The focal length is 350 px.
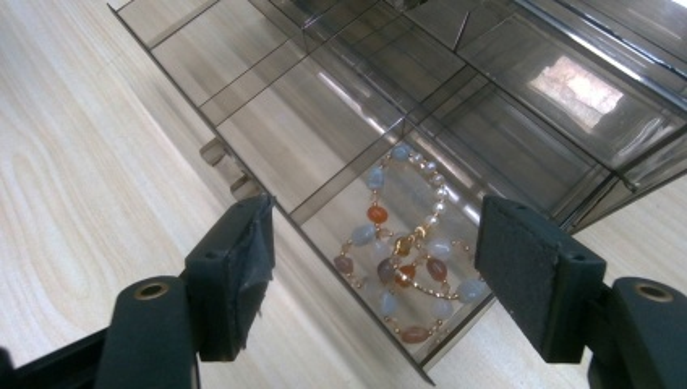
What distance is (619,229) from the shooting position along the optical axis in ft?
0.609

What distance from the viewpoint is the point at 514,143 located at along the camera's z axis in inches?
8.13

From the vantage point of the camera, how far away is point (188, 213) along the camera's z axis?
0.190m

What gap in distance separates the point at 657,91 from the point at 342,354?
148 mm

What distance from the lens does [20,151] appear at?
0.680 feet

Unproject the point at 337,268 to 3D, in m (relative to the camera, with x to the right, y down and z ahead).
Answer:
(-0.002, 0.031, 0.147)

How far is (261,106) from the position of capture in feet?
0.720

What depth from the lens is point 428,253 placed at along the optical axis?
143 millimetres

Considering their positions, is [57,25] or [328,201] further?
[57,25]

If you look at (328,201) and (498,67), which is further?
(328,201)

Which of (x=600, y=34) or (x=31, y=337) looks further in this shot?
(x=31, y=337)

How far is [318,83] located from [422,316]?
0.513 ft

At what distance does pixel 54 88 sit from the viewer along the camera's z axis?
0.745 feet

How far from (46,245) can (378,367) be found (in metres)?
0.181

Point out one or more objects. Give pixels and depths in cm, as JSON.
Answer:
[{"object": "drawer", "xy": [268, 122], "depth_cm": 21.5}]

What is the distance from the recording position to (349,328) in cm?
16.6

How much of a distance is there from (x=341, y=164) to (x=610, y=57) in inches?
5.16

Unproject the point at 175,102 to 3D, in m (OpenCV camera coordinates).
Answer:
(-0.106, -0.058, 0.222)
